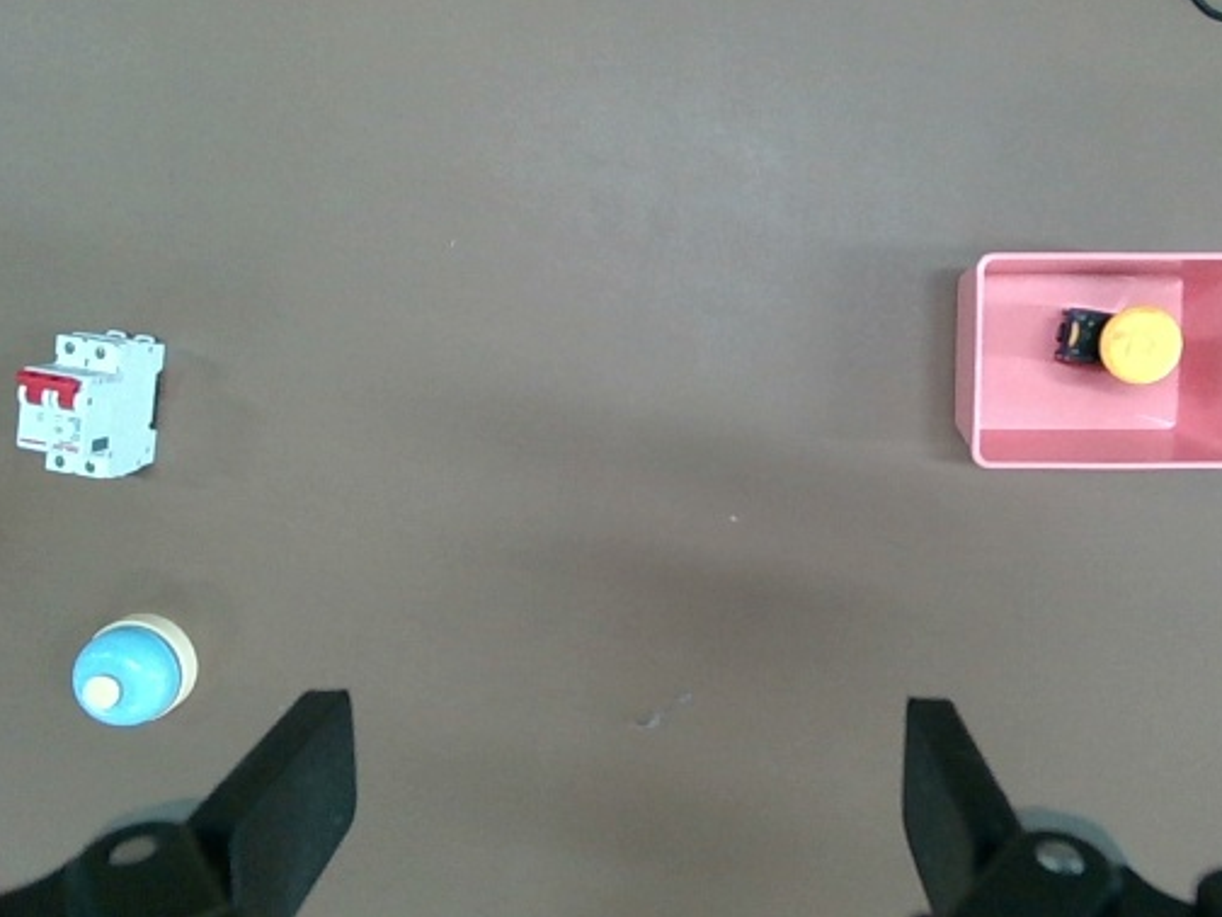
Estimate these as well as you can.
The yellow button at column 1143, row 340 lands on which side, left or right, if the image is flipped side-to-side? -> left
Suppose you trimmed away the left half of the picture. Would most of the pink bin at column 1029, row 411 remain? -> yes
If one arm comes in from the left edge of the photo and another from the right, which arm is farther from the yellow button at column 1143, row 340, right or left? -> left
